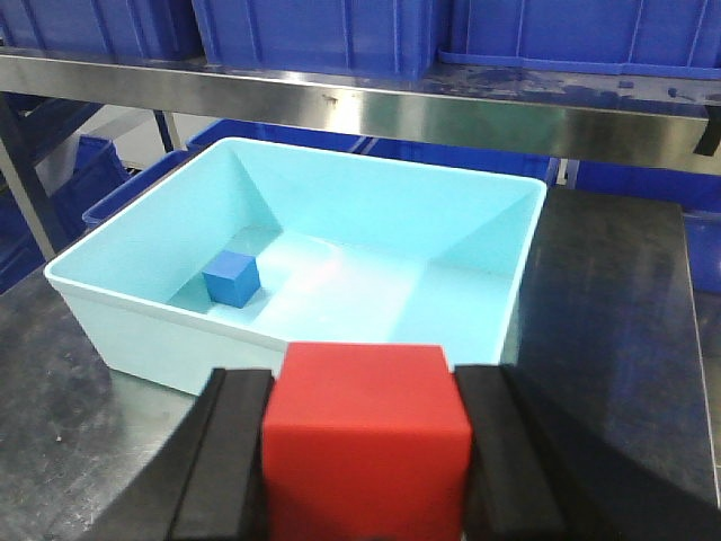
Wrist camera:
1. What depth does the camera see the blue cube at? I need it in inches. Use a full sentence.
From where the picture was taken, the blue cube is about 18.8 inches away.
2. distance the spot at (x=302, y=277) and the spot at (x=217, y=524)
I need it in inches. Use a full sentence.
The spot at (x=302, y=277) and the spot at (x=217, y=524) are 18.1 inches apart.
